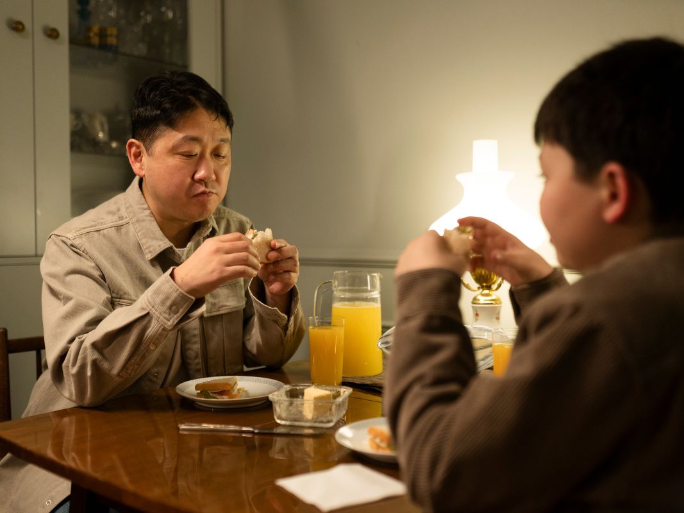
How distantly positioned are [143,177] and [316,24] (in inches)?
46.9

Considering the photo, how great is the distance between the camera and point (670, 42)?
65 centimetres

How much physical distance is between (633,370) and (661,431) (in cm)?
6

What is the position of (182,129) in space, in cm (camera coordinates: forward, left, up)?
(164, 39, 31)

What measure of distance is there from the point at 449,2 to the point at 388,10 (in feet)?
0.81

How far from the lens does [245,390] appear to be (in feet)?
4.48

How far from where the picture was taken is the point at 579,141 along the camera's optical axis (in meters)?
0.67

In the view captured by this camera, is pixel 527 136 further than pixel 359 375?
Yes

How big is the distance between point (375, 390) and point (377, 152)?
116 centimetres

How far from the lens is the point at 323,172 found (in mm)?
2615

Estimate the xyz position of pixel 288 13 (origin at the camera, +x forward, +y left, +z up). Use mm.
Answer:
(2712, 213, 969)

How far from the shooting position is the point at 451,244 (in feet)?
2.58

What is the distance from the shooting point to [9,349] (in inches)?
64.6

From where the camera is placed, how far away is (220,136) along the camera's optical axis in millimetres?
1696

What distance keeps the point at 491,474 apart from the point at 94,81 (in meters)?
2.42

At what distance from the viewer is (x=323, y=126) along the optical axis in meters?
2.61

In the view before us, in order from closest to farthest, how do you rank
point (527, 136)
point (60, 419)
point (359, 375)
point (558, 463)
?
point (558, 463) < point (60, 419) < point (359, 375) < point (527, 136)

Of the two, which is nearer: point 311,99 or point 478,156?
point 478,156

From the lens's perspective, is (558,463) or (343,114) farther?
(343,114)

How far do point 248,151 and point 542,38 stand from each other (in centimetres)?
134

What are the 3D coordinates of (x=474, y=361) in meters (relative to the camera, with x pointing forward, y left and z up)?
(0.70, -0.14, -0.11)

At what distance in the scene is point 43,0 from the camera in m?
2.32

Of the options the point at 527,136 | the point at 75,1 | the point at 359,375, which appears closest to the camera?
the point at 359,375
